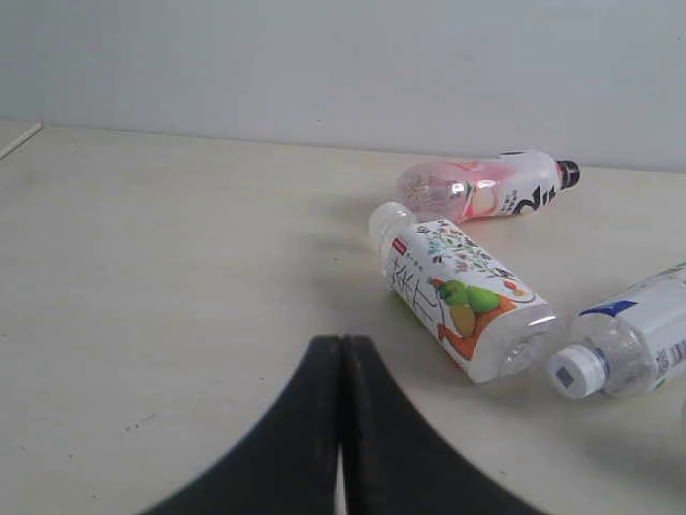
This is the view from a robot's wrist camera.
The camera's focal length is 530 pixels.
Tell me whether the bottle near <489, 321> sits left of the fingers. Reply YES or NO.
NO
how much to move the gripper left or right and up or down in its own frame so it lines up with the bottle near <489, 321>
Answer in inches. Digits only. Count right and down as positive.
3.6, 3.7
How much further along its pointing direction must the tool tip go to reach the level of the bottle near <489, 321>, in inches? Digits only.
7.4
